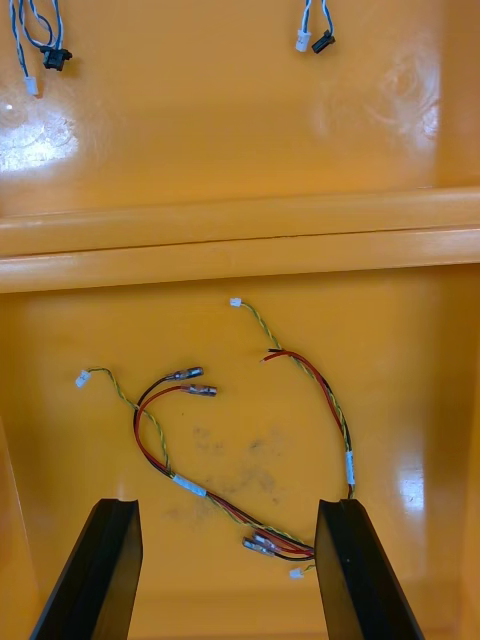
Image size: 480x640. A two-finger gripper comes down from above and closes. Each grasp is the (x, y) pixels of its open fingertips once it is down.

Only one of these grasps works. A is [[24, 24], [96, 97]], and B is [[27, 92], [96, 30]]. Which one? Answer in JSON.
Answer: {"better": "B", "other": "slips"}

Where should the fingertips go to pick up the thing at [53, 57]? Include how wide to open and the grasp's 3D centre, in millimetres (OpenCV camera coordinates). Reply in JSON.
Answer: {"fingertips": [[33, 85], [89, 37]], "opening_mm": 38, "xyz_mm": [-88, -132, 200]}

